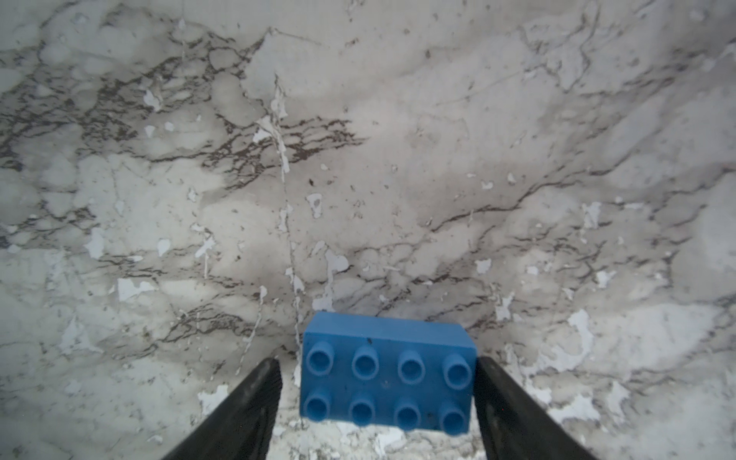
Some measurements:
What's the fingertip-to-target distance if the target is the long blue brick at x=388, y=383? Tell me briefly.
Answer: Around 0.007 metres to the long blue brick at x=388, y=383.
